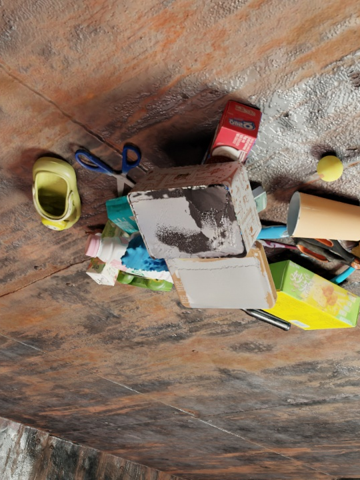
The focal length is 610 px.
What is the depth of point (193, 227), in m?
0.934
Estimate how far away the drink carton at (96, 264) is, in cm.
120.1
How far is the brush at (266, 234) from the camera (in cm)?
110.5
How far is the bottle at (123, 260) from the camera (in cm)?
115.5
